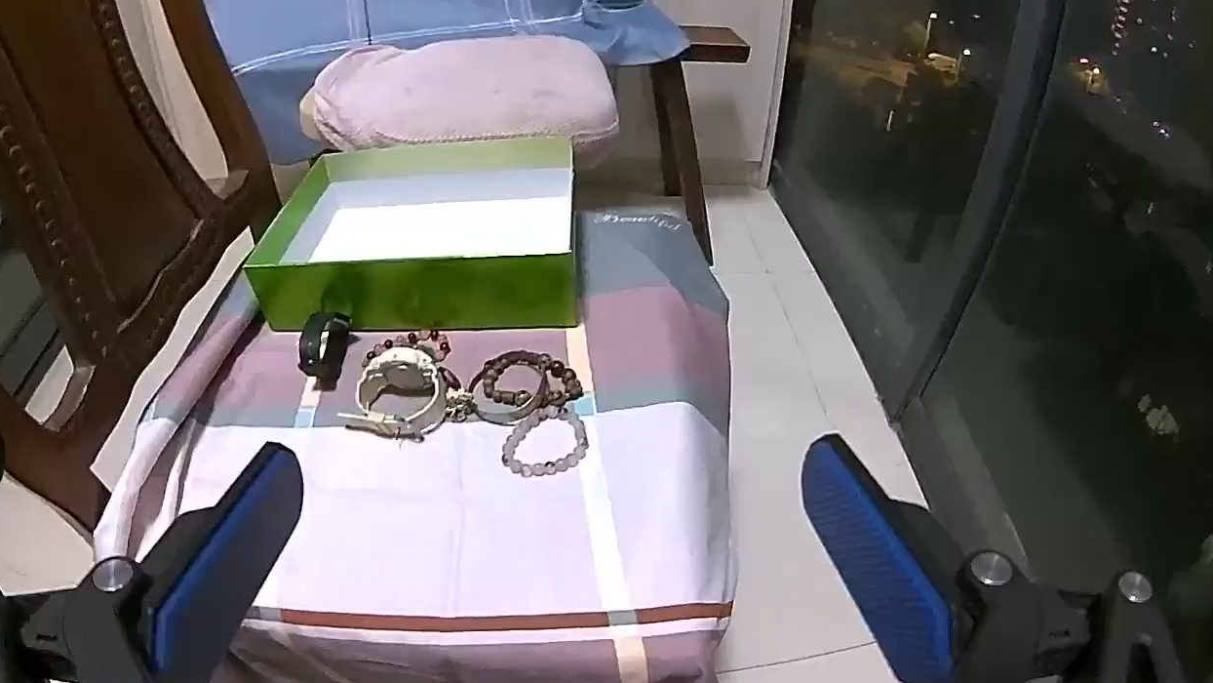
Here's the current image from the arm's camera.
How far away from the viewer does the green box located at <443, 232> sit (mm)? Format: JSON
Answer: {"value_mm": 599}
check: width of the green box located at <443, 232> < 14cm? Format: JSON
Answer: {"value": false}
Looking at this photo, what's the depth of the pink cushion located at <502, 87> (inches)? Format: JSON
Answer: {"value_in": 28.3}
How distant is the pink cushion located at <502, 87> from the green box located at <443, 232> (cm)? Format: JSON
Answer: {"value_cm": 22.8}
